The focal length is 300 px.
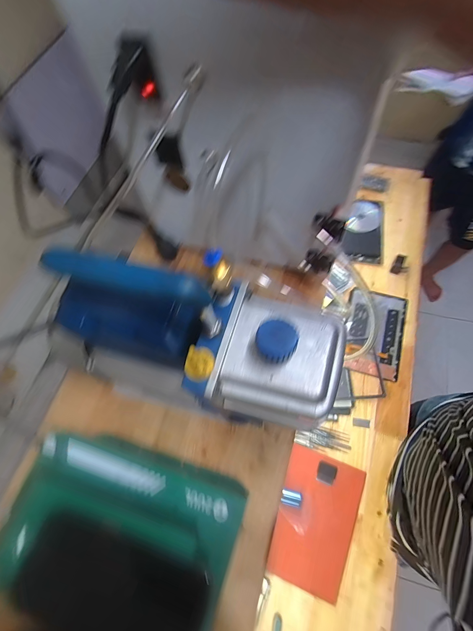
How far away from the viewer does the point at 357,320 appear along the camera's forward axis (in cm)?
72.6

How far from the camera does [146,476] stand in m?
0.28

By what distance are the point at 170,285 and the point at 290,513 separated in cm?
53.7

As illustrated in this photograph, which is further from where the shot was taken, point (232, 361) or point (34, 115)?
point (34, 115)

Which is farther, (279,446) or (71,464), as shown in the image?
(279,446)

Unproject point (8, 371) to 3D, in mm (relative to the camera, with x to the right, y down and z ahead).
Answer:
(-970, 245, 1254)

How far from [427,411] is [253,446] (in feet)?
1.45

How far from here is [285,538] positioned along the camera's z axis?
51.2 centimetres

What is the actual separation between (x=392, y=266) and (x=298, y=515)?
2.027ft

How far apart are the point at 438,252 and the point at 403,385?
81.8 centimetres

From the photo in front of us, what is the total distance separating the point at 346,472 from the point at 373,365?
9.38 inches

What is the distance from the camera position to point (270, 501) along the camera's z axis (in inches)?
13.22

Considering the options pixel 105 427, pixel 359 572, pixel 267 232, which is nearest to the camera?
pixel 105 427

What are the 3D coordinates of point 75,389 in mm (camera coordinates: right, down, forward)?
(-224, 106, 408)

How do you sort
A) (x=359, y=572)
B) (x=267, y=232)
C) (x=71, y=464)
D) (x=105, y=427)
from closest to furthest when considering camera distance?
(x=71, y=464) < (x=105, y=427) < (x=267, y=232) < (x=359, y=572)

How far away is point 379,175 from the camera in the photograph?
861mm

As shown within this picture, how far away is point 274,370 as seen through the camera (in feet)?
0.84

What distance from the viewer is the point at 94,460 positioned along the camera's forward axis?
0.29m

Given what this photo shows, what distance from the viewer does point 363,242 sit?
801mm

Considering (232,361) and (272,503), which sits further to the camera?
(272,503)

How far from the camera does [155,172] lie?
39.7 cm

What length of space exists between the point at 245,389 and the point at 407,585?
632 millimetres

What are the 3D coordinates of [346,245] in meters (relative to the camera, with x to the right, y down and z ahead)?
(0.290, -0.177, 0.798)
